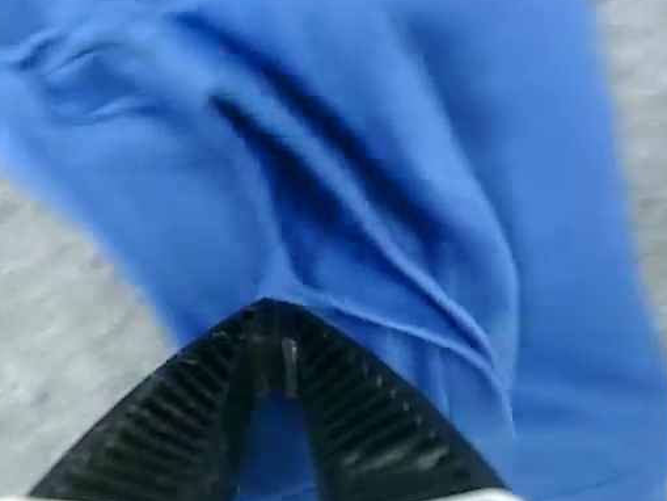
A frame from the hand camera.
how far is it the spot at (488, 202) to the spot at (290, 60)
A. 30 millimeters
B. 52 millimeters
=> B
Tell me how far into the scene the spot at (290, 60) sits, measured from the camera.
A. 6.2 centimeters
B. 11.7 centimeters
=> B
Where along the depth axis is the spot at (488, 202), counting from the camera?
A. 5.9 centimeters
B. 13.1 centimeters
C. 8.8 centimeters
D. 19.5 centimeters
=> B
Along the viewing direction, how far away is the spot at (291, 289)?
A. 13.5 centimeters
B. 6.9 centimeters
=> A
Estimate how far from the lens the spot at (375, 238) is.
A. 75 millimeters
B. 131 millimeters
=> B
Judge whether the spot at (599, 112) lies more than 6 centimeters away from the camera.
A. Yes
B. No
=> A
